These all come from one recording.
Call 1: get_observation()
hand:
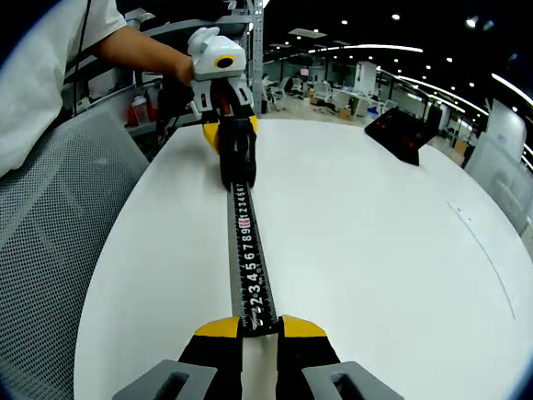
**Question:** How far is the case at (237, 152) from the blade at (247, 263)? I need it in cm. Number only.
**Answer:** 14.2

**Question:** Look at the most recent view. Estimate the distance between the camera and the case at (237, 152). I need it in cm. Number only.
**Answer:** 23.7

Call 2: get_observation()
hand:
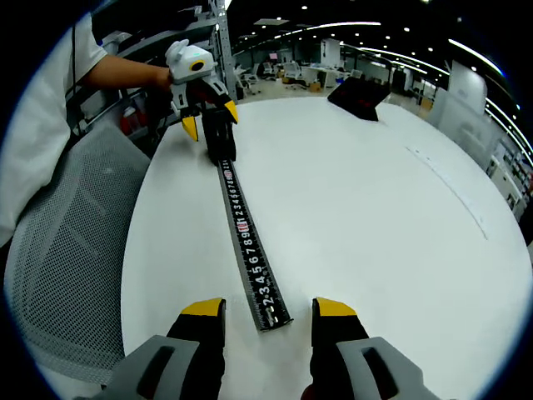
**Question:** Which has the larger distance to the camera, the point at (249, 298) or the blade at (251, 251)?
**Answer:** blade at (251, 251)

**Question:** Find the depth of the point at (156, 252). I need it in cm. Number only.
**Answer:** 17.4

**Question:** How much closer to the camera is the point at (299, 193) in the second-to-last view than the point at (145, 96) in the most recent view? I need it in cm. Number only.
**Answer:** 51.9

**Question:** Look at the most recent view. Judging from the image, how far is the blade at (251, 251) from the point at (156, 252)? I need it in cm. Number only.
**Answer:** 11.6

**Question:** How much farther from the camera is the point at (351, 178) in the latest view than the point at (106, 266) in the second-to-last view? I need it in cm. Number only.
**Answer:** 9.0

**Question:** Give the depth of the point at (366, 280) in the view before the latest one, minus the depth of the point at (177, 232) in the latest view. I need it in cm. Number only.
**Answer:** -4.2

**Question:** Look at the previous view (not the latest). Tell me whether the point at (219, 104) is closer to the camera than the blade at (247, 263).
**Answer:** No

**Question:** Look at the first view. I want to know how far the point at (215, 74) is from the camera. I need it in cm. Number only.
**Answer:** 25.8

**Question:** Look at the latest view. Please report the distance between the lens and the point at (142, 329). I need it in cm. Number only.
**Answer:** 11.4

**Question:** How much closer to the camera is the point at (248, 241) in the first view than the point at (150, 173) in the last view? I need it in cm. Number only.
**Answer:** 12.9

